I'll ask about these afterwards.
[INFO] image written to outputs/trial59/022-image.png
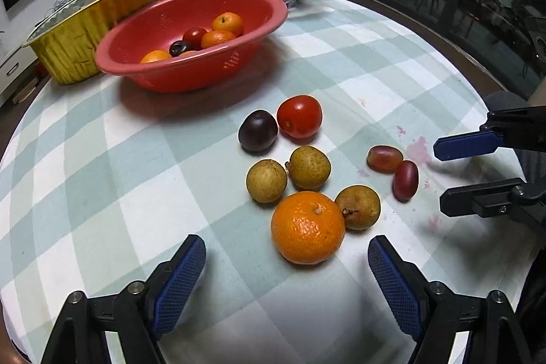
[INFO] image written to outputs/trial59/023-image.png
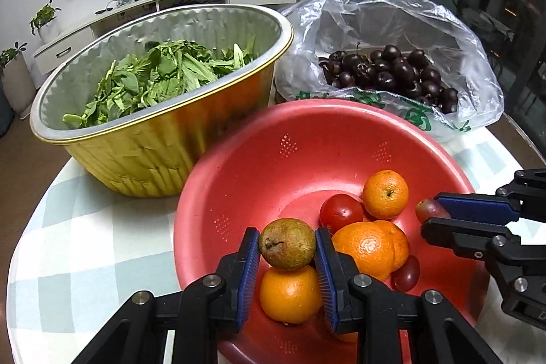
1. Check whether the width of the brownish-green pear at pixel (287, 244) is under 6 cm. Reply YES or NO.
YES
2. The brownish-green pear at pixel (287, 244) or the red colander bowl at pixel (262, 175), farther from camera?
red colander bowl
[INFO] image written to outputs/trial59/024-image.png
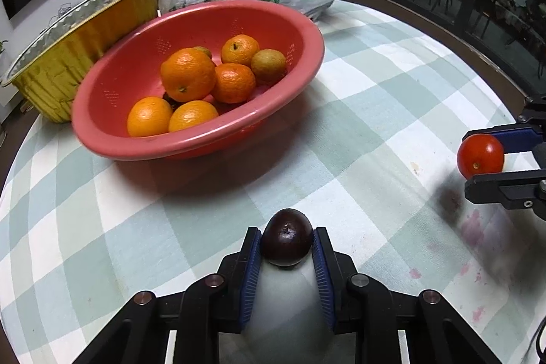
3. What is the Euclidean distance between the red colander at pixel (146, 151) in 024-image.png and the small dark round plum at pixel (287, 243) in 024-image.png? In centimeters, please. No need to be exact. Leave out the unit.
8
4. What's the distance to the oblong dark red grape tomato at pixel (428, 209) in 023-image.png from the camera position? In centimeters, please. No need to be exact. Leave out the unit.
12
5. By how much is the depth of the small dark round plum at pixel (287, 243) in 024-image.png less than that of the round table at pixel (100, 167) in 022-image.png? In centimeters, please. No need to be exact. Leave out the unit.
5
